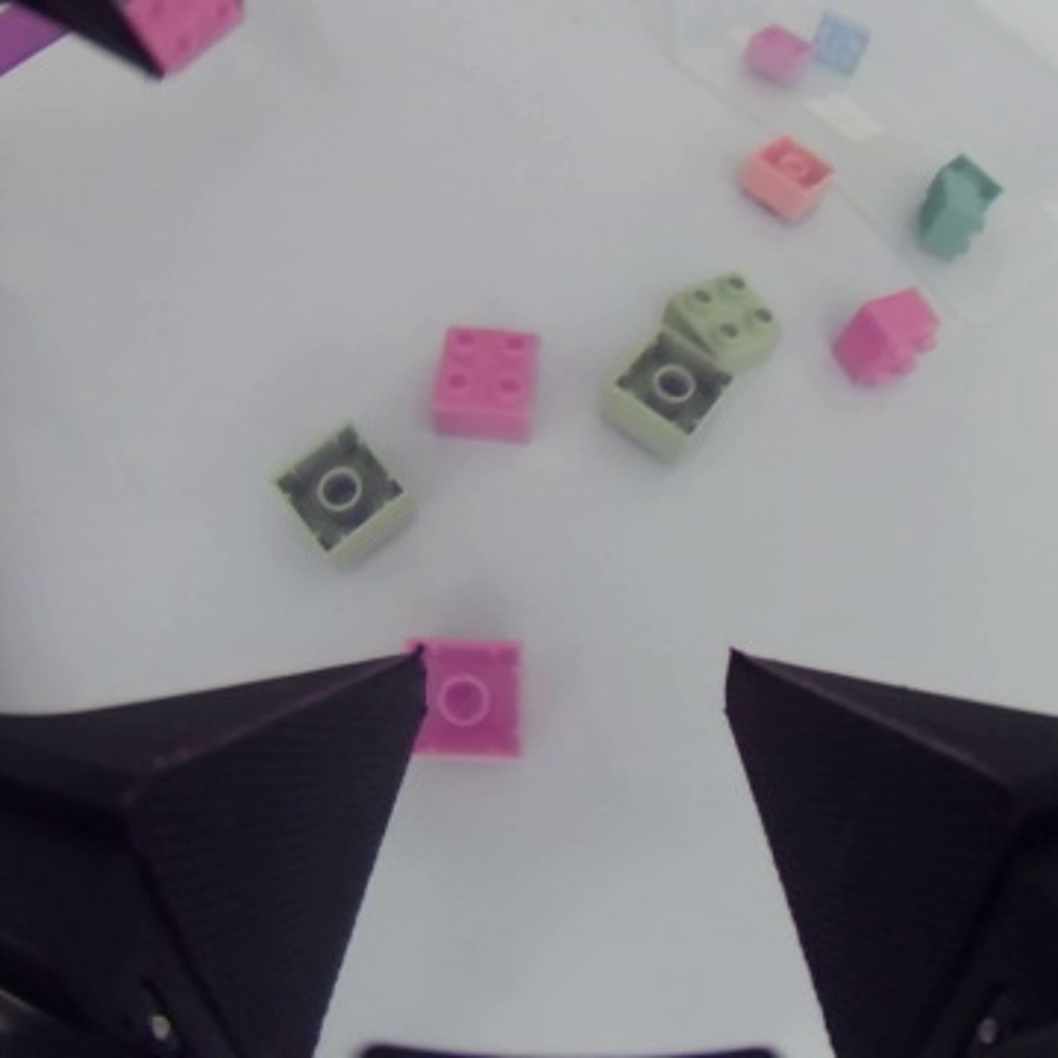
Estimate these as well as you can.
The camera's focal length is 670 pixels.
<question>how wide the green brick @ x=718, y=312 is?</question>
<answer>3.6 cm, roughly.</answer>
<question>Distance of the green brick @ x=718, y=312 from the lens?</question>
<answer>I'd estimate 22.8 cm.</answer>
